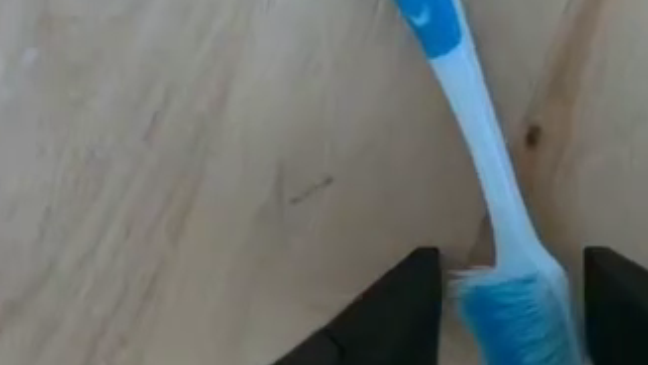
How far is the point at <462, 163> from me, looking through this camera? Give it in cm. 9.2 centimeters.
How far from the camera would you say the point at <549, 302> is? Give it in cm. 9.1 centimeters.
Tell me the distance between the camera and the point at <133, 286>. Give it in cm. 10.5 centimeters.
how far away is the point at <361, 288> from the camera in this shot
Give it in cm. 9.9 centimeters.
The point at <34, 114> is how far from the camera? Give it in cm. 10.0 centimeters.
What depth would a depth sensor at the camera report for the point at <587, 10>? Give it in cm. 8.3 centimeters.
Let me know whether the point at <555, 314> is farther from the camera than 5 centimeters. True or false? True.
